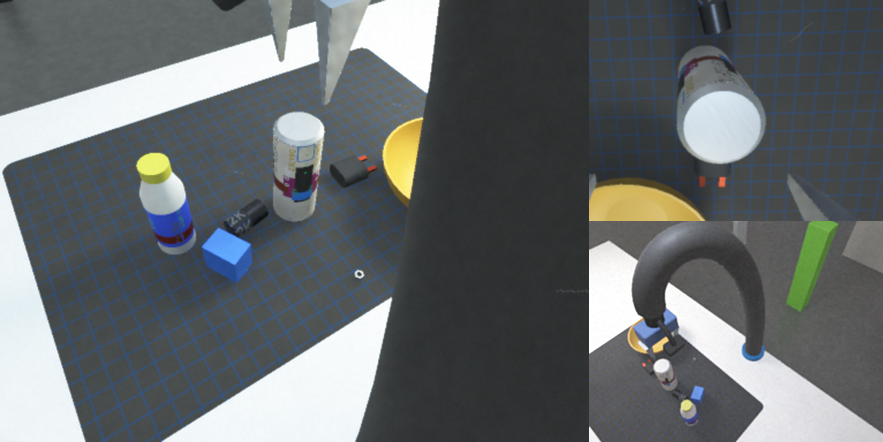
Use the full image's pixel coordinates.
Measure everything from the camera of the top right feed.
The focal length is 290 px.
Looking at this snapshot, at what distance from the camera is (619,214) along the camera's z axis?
1.115ft

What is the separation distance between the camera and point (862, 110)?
34.5 centimetres

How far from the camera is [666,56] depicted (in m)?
0.284

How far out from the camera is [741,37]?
291 mm

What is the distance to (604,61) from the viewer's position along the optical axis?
0.897ft

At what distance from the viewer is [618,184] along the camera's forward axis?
0.267m
